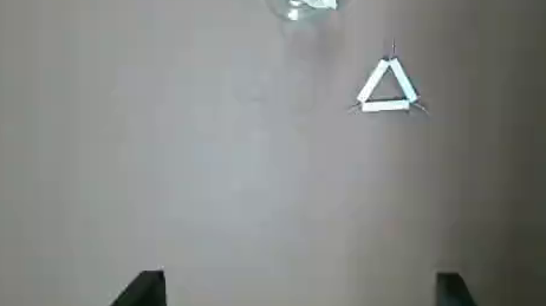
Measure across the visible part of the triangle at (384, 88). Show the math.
Physical size ≈ 6.3 cm
Endpoints: (360, 102), (407, 77)
Apparent size = √((407 − 360)² + (102 − 77)²) = 53 px
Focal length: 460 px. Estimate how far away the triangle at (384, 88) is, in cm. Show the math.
Depth = focal length × physical size / apparent size = 460 × 6.3 / 53 = 54.7 cm
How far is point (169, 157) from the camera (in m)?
0.578
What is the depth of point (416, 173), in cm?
57.4
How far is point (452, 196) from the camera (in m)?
0.580
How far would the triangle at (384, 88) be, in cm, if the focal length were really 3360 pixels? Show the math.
Depth = focal length × physical size / apparent size = 3360 × 6.3 / 53 = 399.4 cm
